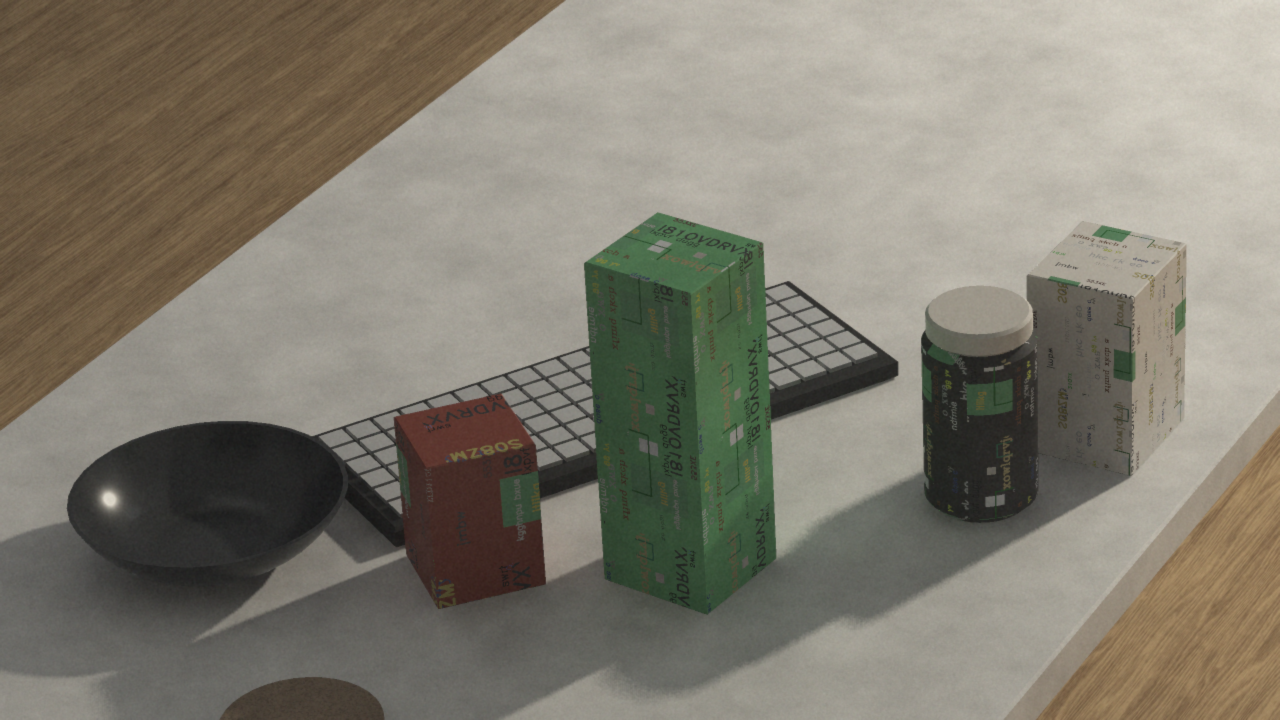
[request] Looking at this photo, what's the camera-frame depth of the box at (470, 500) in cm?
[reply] 243cm.
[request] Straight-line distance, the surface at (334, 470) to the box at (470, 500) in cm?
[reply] 14cm.
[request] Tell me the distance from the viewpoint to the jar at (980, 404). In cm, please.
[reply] 246cm.
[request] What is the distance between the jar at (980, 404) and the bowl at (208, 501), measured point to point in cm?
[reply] 48cm.
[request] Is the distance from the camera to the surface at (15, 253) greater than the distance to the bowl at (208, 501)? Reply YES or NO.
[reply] YES.
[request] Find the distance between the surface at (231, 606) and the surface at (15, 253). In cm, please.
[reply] 182cm.
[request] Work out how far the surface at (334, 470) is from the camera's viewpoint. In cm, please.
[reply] 253cm.
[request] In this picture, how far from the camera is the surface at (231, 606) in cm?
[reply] 247cm.
